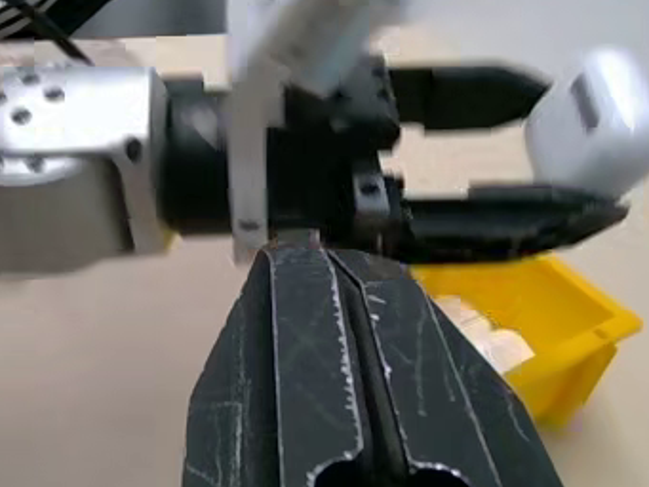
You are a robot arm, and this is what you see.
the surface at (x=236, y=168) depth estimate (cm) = 22
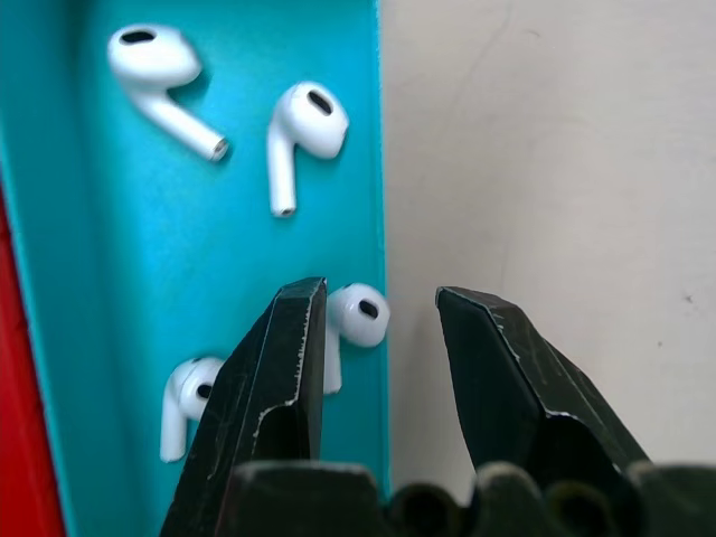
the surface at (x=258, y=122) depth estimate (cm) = 12
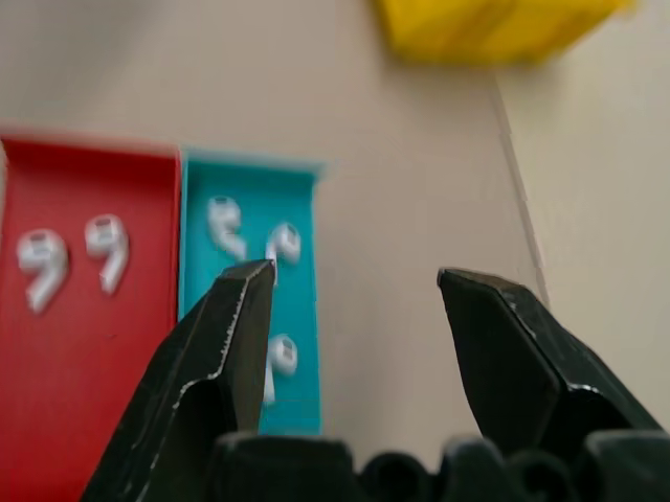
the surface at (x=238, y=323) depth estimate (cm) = 7
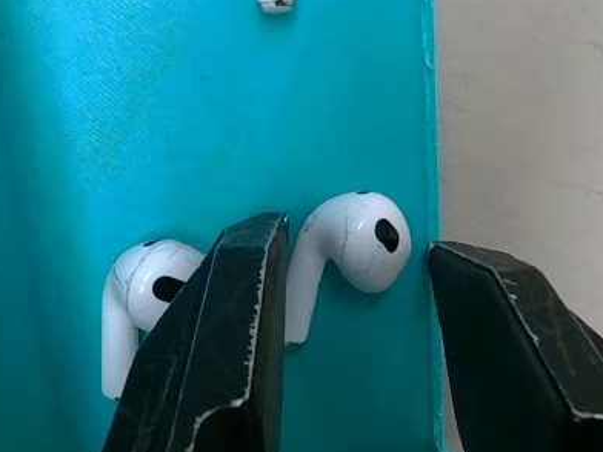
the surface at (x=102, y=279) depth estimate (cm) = 11
